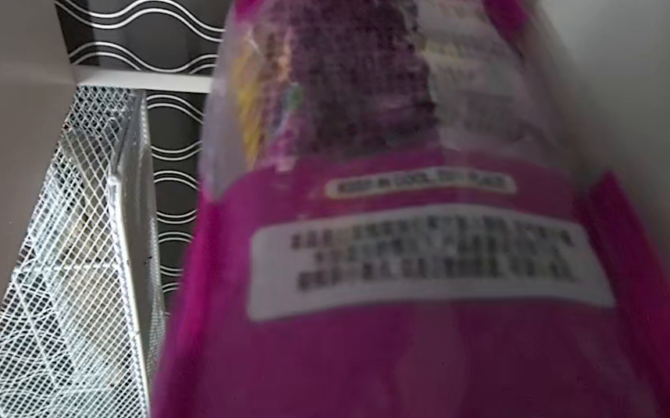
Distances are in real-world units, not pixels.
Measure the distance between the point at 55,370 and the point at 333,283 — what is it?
425mm

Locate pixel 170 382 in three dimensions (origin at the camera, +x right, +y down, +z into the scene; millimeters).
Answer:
(-20, 20, 73)

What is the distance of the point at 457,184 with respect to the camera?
7.5cm

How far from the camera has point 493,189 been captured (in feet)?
0.247

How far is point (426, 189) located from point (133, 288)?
0.334 metres

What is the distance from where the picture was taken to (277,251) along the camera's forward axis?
0.239 feet

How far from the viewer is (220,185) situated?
8.5 cm

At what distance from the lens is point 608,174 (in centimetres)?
9.7

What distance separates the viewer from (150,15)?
15.14 inches

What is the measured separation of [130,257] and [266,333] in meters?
0.313

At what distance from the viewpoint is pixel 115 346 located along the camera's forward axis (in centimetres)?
41.9

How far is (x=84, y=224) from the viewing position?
32.8cm

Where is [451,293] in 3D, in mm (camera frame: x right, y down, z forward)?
(15, 10, 67)

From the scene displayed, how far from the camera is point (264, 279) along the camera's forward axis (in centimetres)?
7.1

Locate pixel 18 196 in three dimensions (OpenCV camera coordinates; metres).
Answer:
(-0.130, -0.007, 0.238)
